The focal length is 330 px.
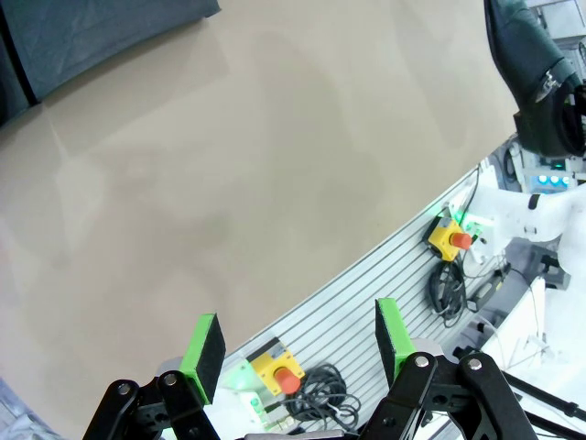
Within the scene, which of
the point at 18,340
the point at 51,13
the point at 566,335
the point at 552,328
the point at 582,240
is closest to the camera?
the point at 51,13

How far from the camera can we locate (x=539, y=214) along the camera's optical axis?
0.61m

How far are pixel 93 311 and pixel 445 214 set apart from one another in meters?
0.76

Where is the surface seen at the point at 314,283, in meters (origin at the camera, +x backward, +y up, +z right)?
(-0.475, -0.083, 0.029)

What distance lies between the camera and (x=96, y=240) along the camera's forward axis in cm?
33.6

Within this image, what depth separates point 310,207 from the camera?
0.45 m

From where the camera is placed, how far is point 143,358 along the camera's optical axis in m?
0.38

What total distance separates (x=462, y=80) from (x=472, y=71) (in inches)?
1.82

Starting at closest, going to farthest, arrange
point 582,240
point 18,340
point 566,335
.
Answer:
point 18,340 < point 582,240 < point 566,335

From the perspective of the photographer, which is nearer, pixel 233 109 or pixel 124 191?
pixel 124 191

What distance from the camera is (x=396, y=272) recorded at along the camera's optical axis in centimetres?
73.1

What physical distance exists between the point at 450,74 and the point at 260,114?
40.1 centimetres

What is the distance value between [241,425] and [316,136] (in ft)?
1.75

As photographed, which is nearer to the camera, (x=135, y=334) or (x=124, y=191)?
(x=124, y=191)

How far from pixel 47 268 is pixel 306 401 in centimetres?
56.4

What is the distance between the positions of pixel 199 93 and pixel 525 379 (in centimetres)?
150.3

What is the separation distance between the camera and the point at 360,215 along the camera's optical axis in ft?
1.61

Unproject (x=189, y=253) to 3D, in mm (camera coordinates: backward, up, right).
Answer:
(-390, -34, -127)

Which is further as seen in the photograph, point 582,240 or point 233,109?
point 582,240

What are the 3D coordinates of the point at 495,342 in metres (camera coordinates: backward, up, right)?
(-0.837, -0.352, 0.609)

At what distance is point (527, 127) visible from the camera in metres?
0.35

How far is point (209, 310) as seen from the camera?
410 mm

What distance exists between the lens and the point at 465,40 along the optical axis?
0.56 m
